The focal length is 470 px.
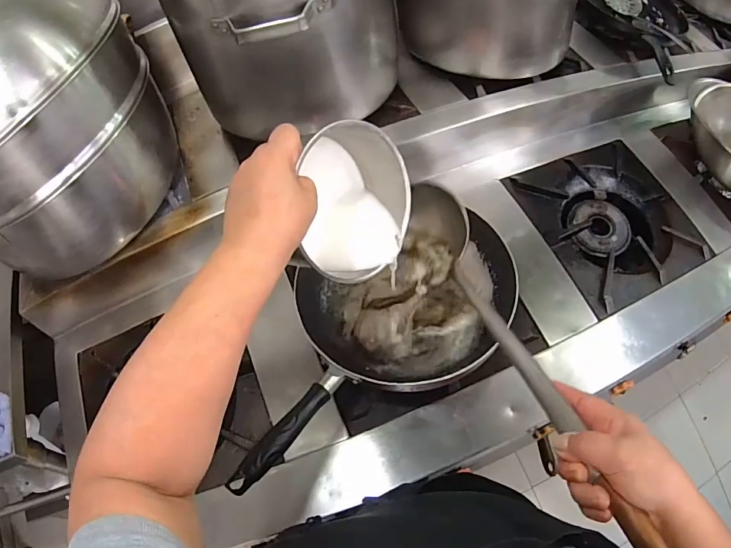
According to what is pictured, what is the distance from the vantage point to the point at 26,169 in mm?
489

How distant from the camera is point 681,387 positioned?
1.281 metres

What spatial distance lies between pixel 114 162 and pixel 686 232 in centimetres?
92.6

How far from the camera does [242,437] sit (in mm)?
602

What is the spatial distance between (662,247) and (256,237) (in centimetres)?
70.2

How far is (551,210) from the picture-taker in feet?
2.485

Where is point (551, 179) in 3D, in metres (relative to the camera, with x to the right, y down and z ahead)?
(0.335, -0.176, 0.797)

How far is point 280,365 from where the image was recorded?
2.163 feet

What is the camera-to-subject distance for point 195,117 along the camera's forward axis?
2.690ft

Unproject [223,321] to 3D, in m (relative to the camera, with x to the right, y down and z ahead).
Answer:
(-0.100, 0.033, 0.321)

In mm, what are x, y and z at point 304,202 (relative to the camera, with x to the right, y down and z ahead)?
(-48, -58, 372)

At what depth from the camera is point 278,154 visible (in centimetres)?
36.3

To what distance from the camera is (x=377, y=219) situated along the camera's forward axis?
51.8 cm

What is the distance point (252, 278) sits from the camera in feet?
1.104

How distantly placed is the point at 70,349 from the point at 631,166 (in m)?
1.091

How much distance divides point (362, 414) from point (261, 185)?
0.370m
